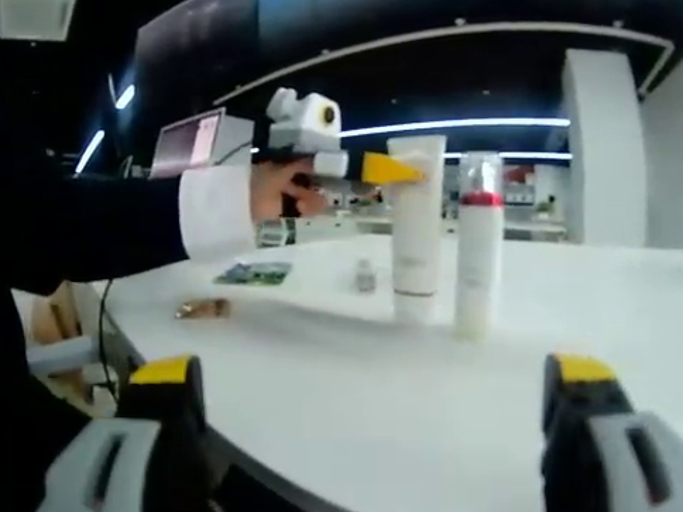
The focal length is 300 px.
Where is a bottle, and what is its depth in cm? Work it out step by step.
Pixel: (480, 229)
Edges: (458, 245), (501, 246)
Span in the image = √((501 - 458)² + (246 - 245)²) = 43 px
True span ≈ 3.8 cm
Distance from the camera = focal length × true span / span in the image = 300 × 3.8 / 43 = 26.5 cm
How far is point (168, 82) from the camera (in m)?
0.732
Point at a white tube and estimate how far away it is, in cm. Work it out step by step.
Pixel: (414, 202)
Edges: (416, 137), (416, 325)
Span in the image = 325 - 137 = 188 px
True span ≈ 18.5 cm
Distance from the camera = focal length × true span / span in the image = 300 × 18.5 / 188 = 29.5 cm
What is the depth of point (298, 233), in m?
3.341
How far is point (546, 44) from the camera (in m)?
2.350
